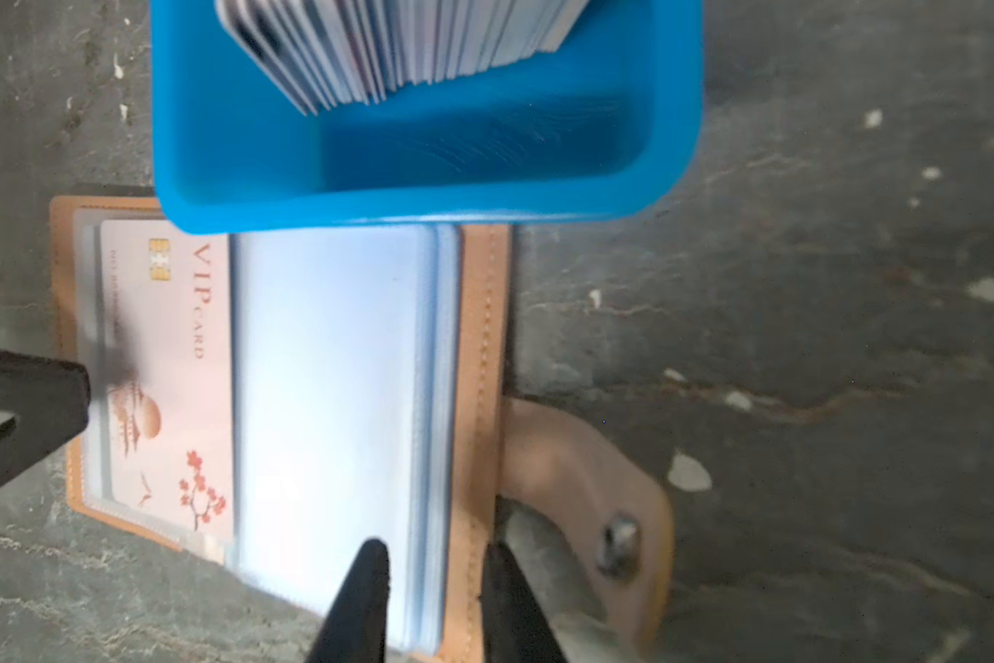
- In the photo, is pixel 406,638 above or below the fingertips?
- In the photo, pixel 406,638 is below the fingertips.
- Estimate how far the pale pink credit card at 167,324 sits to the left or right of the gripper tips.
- It's 8 centimeters left.
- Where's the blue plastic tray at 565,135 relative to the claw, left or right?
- For the blue plastic tray at 565,135, it's right.
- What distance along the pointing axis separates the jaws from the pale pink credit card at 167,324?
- 6 centimeters along the approach axis.
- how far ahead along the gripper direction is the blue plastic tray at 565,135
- 4 centimeters along the approach axis.
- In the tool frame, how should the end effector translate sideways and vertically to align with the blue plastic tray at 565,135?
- The gripper should go 3 centimeters right and 7 centimeters up.
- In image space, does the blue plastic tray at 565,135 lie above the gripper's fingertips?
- Yes.
